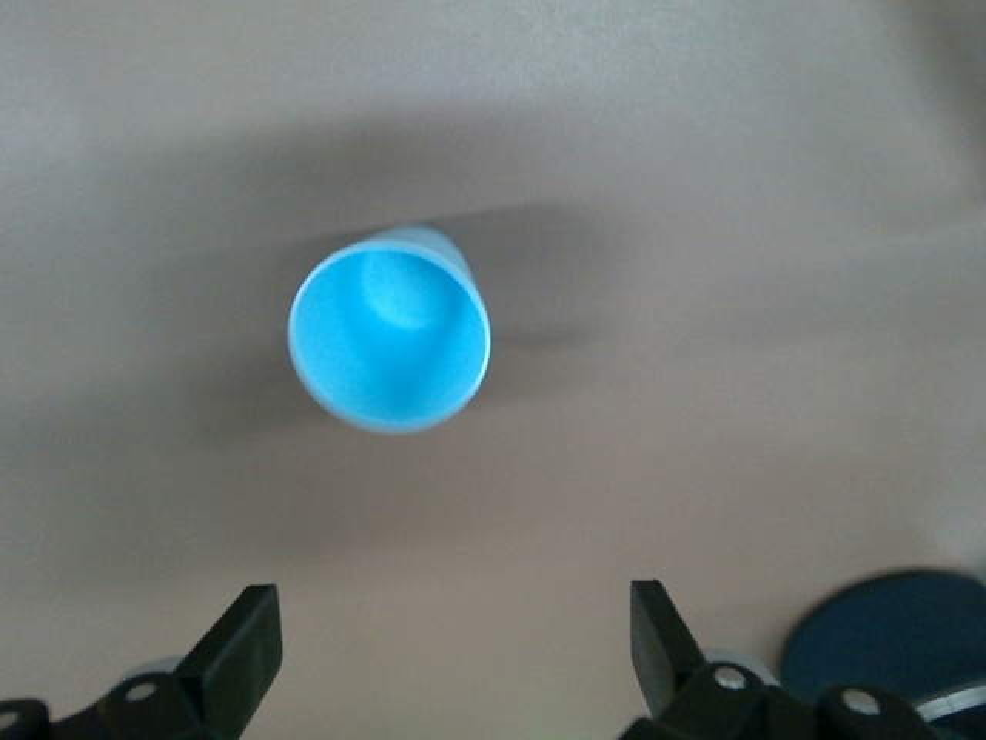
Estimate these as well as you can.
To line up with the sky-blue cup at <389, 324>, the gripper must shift left.
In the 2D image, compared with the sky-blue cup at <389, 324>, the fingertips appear lower.
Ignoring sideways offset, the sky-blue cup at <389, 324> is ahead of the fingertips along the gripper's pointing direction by 6 inches.
